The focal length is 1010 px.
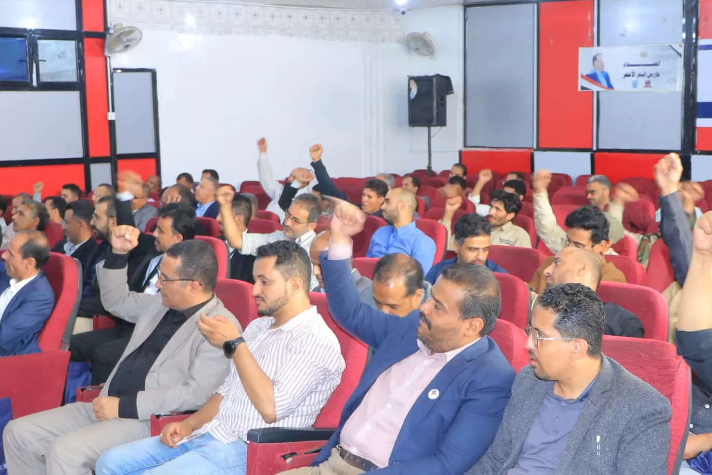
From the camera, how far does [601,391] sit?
8.54ft

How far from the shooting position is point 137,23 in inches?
506

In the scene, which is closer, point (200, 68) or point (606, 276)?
point (606, 276)

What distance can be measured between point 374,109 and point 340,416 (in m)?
12.5

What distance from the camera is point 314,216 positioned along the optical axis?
587 centimetres

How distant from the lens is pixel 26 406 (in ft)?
15.6

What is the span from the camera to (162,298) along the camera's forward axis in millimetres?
4118

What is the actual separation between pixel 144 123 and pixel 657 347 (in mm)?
10893

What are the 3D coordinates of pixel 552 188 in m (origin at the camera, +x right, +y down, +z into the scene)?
(2.42, -0.59, 12.50)

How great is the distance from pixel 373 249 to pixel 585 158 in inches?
337

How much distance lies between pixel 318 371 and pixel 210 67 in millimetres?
10769

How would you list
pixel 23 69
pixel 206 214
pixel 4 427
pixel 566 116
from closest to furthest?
pixel 4 427 → pixel 206 214 → pixel 23 69 → pixel 566 116

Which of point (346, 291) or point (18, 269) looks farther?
point (18, 269)

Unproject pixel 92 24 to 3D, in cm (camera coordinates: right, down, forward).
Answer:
(-317, -255, 1237)

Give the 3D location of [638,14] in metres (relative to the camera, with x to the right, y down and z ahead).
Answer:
(3.63, -2.85, 13.22)

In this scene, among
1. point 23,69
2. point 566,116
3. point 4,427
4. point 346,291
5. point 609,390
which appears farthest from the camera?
point 566,116

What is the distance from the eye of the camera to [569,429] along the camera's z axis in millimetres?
2664

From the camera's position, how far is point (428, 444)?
291 cm

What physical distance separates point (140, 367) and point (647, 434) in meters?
2.18

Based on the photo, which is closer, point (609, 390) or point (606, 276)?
point (609, 390)

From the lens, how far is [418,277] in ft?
11.1

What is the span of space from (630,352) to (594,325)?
386mm

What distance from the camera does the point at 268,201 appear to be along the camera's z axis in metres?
11.8
